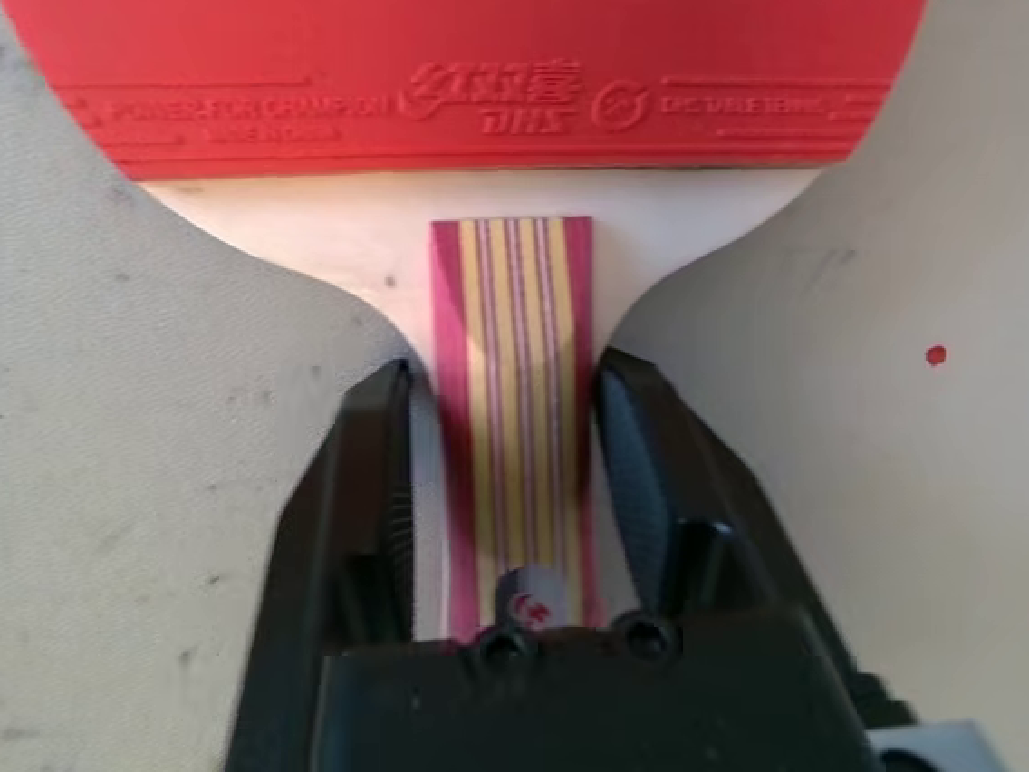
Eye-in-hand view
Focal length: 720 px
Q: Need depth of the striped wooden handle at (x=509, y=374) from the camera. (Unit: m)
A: I'd say 0.112 m.
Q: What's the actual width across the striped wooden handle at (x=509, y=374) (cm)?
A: Probably around 2.4 cm.
